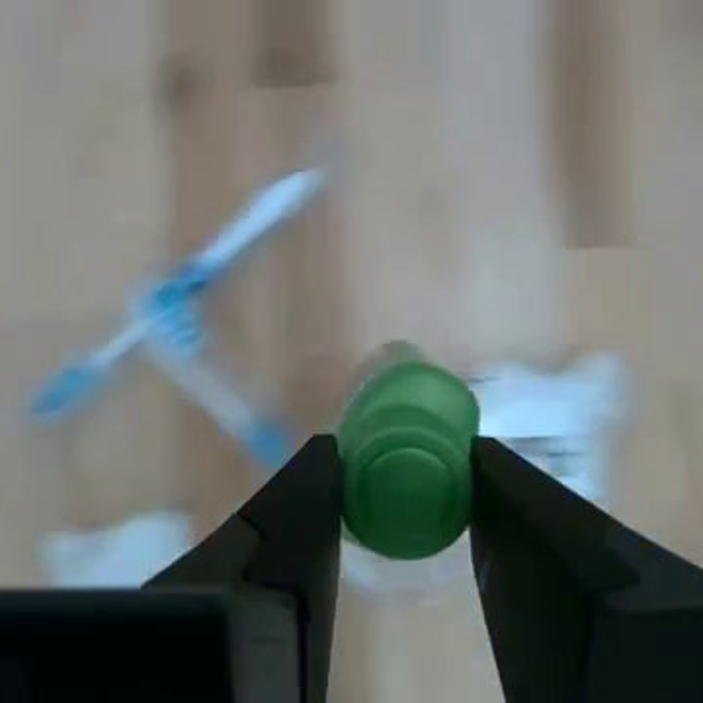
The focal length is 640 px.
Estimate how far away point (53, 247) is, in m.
0.291
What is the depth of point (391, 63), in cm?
29.3
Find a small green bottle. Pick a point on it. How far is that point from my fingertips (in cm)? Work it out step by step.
Where the fingertips would meet: pixel (404, 462), depth ≈ 10.9 cm
Small green bottle: pixel (405, 465), depth ≈ 9.3 cm
Ahead = object depth - fingertip depth = 9.3 - 10.9 = -1.6 cm
Right of the fingertips ≈ -0.1 cm
Down from the fingertips ≈ -0.2 cm
Straight-line distance = √(ahead² + right² + down²) = √((-1.6)² + (-0.1)² + (-0.2)²) = 1.6 cm
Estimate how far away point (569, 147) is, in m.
0.290
